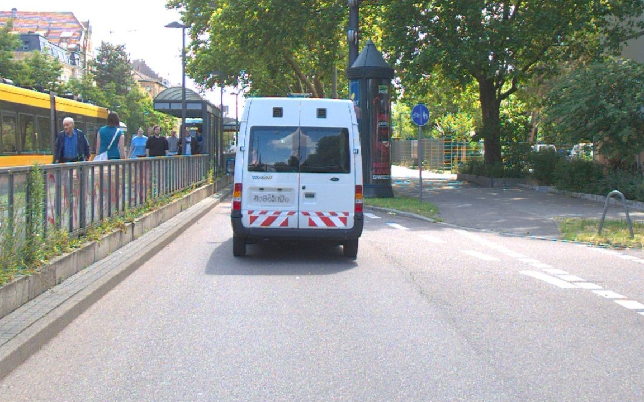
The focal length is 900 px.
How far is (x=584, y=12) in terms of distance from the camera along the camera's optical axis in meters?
35.2

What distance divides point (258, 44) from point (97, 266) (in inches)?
1209

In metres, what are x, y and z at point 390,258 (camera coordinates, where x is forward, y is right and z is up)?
(14.00, 1.06, -0.85)

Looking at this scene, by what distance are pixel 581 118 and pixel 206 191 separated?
11.6 meters

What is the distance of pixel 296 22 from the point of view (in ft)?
141

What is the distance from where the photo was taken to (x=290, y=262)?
1320cm

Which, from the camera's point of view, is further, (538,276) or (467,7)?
(467,7)

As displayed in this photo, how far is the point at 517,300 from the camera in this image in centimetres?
1002

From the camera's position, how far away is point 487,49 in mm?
33943

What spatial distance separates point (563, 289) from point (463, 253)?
422cm

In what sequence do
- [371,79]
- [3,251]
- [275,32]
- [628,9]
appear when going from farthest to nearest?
[275,32], [628,9], [371,79], [3,251]

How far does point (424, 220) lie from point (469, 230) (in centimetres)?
238

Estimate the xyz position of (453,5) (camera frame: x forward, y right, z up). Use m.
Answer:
(36.56, 5.37, 7.62)

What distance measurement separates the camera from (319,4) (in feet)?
142

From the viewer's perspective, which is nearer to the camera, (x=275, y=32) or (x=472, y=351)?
(x=472, y=351)

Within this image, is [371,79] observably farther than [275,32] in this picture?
No

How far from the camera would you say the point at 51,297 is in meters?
8.82

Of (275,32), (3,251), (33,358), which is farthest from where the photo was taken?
(275,32)

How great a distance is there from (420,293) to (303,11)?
2974cm

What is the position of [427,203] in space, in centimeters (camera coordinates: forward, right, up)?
(2836, 331, -6)

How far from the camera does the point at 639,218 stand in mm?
21166

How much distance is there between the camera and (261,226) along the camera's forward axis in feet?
41.3

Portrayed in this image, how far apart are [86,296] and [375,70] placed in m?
22.7
